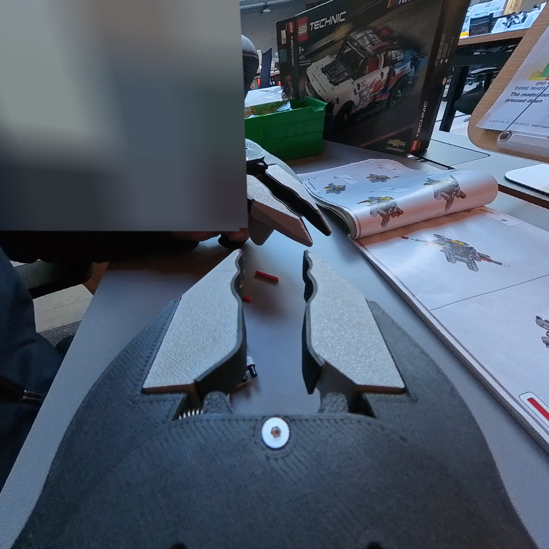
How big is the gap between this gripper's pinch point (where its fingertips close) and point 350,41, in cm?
60.4

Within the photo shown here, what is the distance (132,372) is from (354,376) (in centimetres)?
6.3

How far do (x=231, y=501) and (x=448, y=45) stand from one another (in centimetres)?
62.1

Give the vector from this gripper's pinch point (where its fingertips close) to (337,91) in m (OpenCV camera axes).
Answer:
(0.154, -0.435, 0.412)

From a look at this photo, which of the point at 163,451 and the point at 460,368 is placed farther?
the point at 460,368

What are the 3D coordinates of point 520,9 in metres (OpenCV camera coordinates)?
(4.196, -4.523, 3.928)

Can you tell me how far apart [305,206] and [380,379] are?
0.188m

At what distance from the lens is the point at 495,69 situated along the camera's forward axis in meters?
1.850

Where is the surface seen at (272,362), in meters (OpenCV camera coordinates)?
(-0.002, 0.073, 0.191)

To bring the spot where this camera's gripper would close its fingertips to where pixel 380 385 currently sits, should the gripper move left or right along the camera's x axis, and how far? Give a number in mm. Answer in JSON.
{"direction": "right", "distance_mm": 29}

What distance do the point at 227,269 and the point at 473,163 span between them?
0.537 m

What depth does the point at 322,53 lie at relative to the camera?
1.810 feet

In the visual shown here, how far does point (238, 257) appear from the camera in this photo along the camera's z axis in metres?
0.124

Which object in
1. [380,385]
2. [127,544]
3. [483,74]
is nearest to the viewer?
[127,544]

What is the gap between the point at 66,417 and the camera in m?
0.181

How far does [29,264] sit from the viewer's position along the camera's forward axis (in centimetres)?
36.4

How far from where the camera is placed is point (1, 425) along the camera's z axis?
0.190m

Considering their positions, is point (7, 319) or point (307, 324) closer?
point (307, 324)

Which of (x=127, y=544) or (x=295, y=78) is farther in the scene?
(x=295, y=78)

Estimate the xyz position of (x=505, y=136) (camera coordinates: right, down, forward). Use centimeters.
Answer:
(29.4, -17.6, 29.4)

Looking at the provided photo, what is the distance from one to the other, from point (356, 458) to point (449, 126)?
109.88 inches

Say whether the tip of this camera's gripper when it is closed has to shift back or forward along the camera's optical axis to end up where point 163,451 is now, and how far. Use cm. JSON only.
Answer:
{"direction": "back", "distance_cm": 10.6}

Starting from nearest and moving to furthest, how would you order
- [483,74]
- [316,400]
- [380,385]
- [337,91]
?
1. [380,385]
2. [316,400]
3. [337,91]
4. [483,74]

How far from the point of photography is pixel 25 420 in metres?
0.204

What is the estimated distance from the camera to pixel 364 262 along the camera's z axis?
264 mm

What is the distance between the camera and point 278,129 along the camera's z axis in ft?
1.717

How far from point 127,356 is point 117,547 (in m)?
0.043
